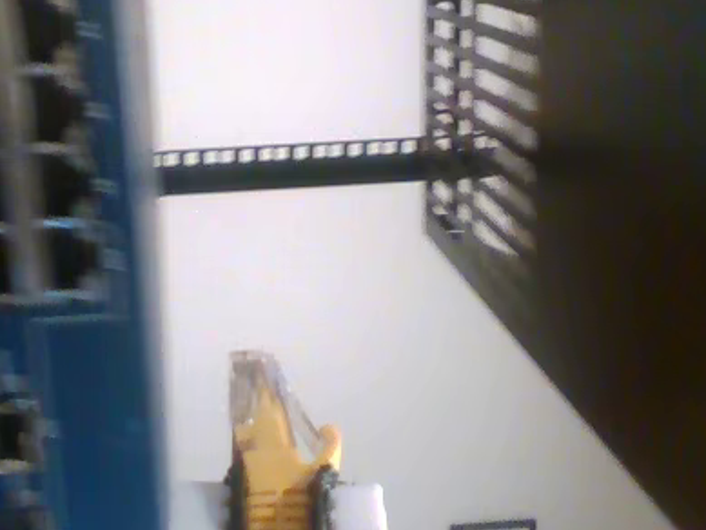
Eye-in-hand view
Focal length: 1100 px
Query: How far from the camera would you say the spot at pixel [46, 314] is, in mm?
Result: 209 mm
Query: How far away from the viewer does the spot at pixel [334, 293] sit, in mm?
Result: 3806 mm
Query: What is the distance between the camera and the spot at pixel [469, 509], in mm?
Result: 4255 mm
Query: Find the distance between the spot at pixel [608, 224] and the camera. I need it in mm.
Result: 388 mm
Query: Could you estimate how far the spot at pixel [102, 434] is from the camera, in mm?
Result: 218 mm
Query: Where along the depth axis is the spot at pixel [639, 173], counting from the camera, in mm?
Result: 357 mm
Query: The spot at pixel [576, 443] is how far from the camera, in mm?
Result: 4220 mm
